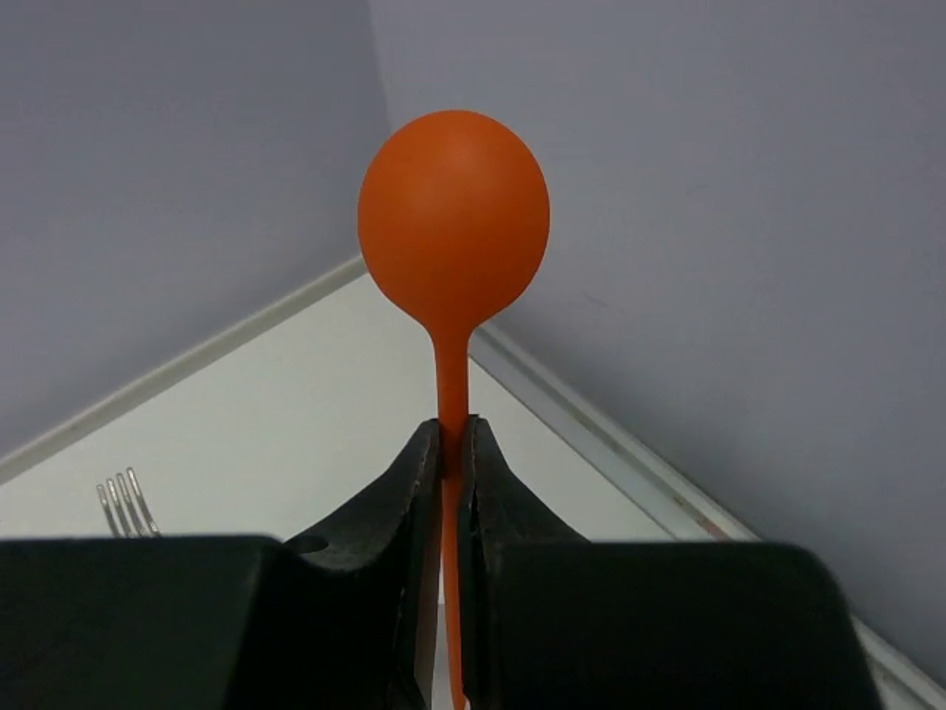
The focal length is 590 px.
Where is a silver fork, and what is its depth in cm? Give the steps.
Pixel: (113, 506)
Edges: (106, 518), (146, 501)
Size in pixels = sqrt((146 - 106)^2 + (518 - 501)^2) = 43 px
Real size: about 1.8 cm
Depth = focal length * real size / size in pixels = 590 * 1.8 / 43 = 24.7 cm
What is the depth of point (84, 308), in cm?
45.4
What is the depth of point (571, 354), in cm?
49.3
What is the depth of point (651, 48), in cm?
27.7
